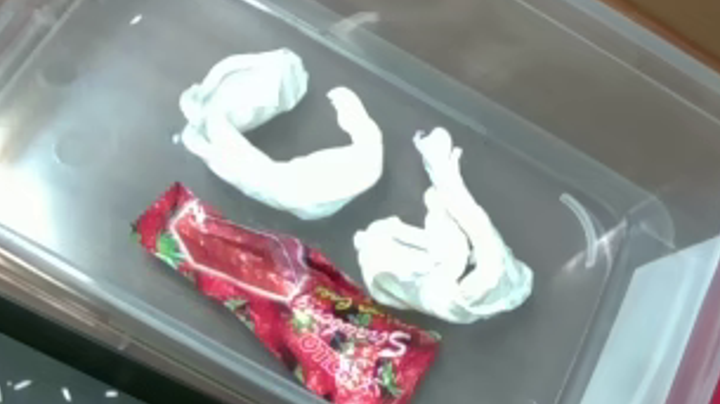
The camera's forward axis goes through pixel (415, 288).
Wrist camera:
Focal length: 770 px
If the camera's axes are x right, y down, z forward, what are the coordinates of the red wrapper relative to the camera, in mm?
-25, 25, 322
